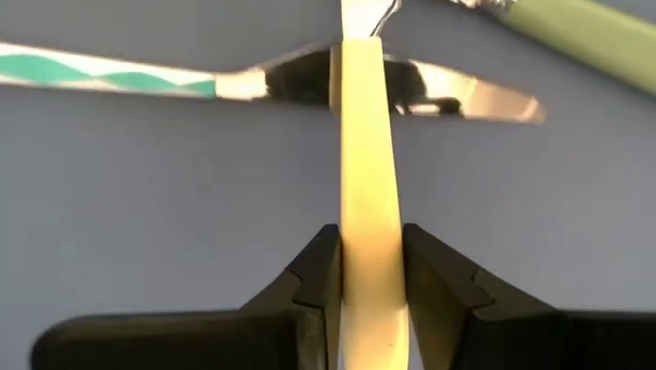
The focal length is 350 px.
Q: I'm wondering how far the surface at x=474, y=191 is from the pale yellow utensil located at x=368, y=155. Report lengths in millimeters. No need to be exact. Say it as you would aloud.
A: sixty-one millimetres
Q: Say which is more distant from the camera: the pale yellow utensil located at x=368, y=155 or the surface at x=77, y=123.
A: the surface at x=77, y=123
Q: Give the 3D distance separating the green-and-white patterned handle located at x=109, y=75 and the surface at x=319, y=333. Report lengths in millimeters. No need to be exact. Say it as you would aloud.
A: one hundred four millimetres
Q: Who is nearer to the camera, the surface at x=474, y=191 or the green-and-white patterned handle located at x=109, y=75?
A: the green-and-white patterned handle located at x=109, y=75
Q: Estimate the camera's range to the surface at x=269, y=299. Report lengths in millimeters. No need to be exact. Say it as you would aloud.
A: sixty-three millimetres
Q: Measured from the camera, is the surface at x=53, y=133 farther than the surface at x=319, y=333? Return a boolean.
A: true
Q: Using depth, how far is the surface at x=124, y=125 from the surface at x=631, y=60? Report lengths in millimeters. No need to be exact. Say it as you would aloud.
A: one hundred eighty millimetres
